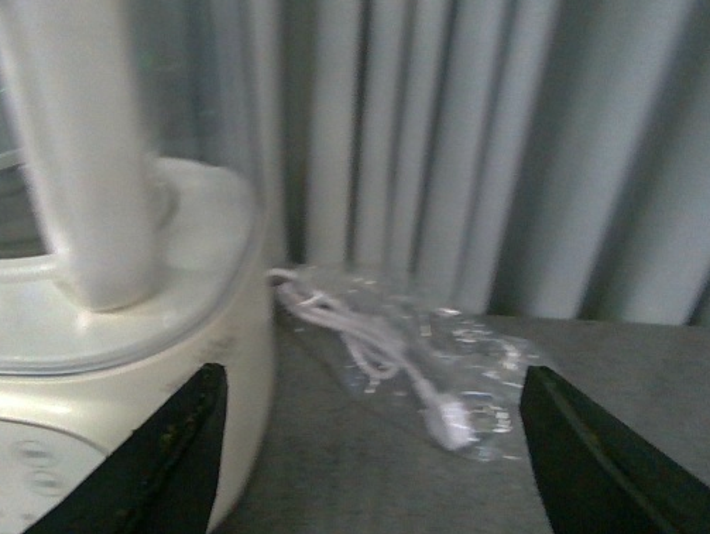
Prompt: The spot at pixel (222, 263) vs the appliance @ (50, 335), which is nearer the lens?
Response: appliance @ (50, 335)

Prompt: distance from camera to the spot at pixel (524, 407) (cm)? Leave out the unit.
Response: 10.3

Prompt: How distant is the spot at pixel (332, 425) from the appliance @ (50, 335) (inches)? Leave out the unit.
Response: 9.7

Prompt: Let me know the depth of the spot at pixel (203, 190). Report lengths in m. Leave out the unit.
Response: 0.337

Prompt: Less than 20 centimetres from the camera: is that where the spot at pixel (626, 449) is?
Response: yep

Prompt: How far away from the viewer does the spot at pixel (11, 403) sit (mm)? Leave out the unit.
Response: 205

